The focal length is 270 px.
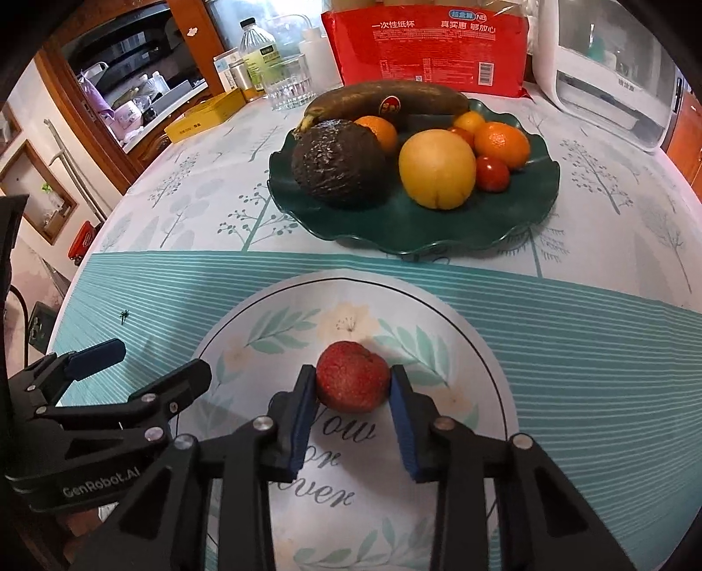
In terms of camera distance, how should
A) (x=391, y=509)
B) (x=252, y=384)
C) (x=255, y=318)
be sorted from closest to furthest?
(x=391, y=509) < (x=252, y=384) < (x=255, y=318)

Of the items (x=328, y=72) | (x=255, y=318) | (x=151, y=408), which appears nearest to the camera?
(x=151, y=408)

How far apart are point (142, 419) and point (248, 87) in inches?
24.46

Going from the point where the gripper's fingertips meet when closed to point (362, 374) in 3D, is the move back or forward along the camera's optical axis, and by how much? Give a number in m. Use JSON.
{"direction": "back", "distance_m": 0.024}

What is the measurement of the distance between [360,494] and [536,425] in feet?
0.31

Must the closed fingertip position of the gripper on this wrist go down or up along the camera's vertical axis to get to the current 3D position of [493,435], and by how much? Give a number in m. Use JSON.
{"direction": "down", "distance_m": 0.028}

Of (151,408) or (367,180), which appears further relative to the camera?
(367,180)

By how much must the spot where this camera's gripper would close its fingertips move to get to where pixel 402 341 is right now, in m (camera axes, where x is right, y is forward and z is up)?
(0.025, 0.008, 0.016)

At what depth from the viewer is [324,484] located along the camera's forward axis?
0.11 metres

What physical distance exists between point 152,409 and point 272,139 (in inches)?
12.74

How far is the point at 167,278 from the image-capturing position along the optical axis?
0.20 m

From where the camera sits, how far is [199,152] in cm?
34.1

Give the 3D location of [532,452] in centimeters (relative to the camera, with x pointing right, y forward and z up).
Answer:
(5.3, 5.6, -4.4)

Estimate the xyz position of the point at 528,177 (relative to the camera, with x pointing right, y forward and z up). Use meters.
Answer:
(0.135, 0.155, 0.095)

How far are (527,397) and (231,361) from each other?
0.17m

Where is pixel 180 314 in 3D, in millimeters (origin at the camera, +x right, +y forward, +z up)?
(-134, 178, -10)

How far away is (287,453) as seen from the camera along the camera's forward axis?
6.7 cm

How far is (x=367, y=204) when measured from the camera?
17.8 centimetres

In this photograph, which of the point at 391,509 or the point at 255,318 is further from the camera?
the point at 255,318

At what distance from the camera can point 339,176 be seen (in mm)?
148

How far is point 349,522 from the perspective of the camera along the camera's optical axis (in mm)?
97

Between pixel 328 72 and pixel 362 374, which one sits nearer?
pixel 362 374

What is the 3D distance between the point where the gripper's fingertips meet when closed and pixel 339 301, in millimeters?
46

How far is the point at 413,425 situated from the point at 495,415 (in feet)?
0.21

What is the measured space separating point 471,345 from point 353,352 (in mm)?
63

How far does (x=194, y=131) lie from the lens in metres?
0.41

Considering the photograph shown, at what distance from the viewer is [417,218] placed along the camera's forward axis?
0.17m
